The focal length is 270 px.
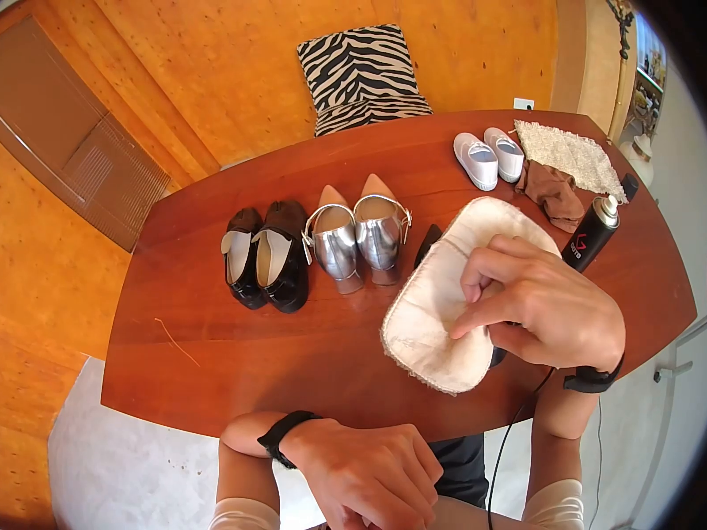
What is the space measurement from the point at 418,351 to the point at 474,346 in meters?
0.058

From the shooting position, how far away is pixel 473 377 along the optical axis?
22.7 centimetres

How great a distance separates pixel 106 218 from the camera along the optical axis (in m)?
1.248

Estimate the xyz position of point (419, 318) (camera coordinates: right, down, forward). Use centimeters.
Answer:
(6.3, 4.9, 24.8)

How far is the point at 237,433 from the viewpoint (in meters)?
0.275

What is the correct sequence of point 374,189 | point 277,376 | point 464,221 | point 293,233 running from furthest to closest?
point 374,189, point 293,233, point 277,376, point 464,221

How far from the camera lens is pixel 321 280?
0.488m

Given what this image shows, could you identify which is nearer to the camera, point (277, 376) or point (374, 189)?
point (277, 376)

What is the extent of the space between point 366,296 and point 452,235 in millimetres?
234

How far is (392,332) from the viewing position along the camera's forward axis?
10.07 inches

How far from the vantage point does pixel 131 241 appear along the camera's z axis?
1.514 m

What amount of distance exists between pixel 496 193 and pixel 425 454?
0.513m

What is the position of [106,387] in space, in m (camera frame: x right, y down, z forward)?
(-0.671, 0.340, 0.458)

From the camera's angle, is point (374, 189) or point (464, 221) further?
point (374, 189)

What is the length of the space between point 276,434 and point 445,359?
170 millimetres

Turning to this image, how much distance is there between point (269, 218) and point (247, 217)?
0.065 m

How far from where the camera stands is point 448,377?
23.2 cm

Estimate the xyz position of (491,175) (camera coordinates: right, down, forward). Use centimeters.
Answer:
(28.0, -17.8, 47.3)

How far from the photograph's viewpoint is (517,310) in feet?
0.508

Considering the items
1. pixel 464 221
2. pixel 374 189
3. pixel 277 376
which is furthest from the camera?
pixel 374 189

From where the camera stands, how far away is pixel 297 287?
1.486 ft

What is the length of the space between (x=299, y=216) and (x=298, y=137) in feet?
5.555
